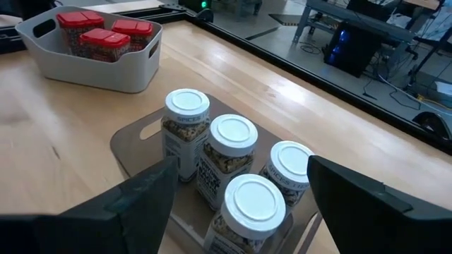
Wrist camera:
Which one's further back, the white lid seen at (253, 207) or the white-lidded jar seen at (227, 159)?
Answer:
That would be the white-lidded jar.
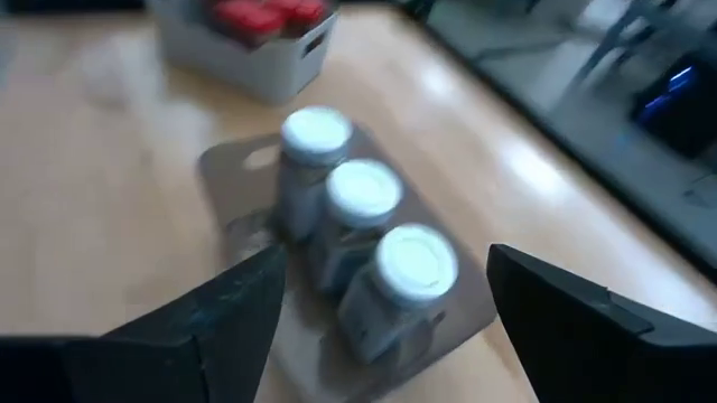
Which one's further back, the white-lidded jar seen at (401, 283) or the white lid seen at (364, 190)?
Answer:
That would be the white lid.
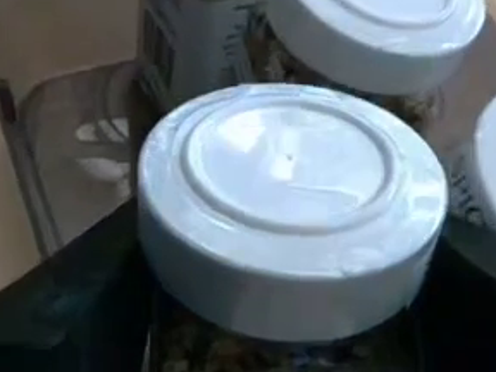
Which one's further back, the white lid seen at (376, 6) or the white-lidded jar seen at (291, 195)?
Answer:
That would be the white lid.
